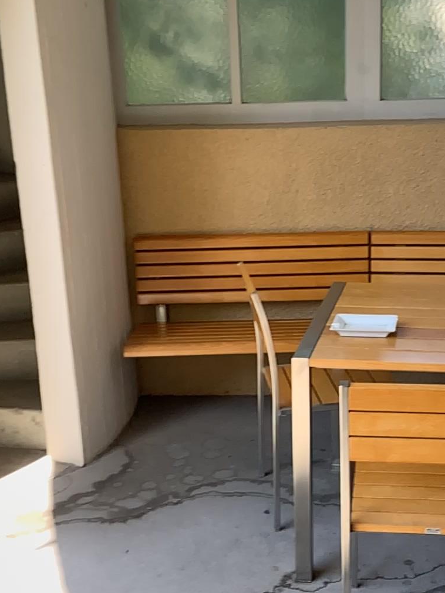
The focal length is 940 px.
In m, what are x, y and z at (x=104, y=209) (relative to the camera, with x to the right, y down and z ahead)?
(-0.48, -0.35, 3.87)

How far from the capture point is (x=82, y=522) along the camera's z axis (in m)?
3.30

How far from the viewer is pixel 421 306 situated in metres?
3.13

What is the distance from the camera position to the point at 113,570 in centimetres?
298

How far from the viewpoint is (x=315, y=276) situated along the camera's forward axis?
13.7 ft

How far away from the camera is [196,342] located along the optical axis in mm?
3932

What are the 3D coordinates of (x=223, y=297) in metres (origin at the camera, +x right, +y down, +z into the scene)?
(0.00, 0.01, 4.25)

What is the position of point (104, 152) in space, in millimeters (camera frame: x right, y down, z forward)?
(-474, -577, 3864)

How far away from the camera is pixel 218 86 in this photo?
4279 mm

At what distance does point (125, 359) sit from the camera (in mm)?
3998

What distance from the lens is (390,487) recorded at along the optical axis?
230 centimetres

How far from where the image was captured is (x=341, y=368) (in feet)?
7.49

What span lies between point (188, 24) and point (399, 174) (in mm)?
1140
